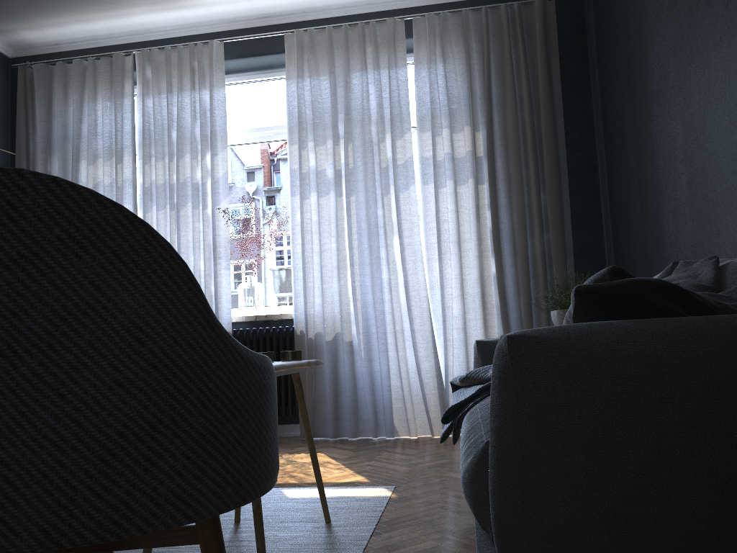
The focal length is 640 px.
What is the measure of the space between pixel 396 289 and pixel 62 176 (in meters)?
2.57

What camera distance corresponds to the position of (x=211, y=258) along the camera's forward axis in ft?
14.4

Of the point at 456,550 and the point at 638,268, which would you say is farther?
the point at 638,268

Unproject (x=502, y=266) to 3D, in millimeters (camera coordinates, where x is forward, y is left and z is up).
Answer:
(4031, -848, 126)

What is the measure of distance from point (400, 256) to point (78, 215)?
3.45 m

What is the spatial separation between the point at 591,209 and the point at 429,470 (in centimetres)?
219

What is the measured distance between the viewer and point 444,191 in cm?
413

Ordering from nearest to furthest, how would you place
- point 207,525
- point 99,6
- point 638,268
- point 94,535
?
point 94,535 → point 207,525 → point 638,268 → point 99,6

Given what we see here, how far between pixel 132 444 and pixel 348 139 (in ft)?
12.0

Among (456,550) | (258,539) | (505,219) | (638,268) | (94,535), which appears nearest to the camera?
(94,535)

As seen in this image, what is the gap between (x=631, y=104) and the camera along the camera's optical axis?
3.36 m

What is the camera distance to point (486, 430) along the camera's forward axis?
1521 millimetres

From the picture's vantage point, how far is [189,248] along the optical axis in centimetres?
441

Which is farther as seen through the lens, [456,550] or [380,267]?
[380,267]

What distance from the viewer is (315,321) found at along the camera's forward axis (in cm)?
423

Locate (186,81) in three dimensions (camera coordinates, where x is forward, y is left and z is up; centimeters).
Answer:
(452, 129, 145)

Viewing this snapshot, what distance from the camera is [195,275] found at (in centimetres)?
433

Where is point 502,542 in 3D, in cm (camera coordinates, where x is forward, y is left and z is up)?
(93, -19, -37)

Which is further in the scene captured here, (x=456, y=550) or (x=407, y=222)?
(x=407, y=222)

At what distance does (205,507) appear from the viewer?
34.4 inches

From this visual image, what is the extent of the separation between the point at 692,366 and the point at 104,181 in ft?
14.7

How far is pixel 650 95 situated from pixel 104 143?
141 inches

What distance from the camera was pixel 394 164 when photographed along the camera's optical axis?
13.7ft
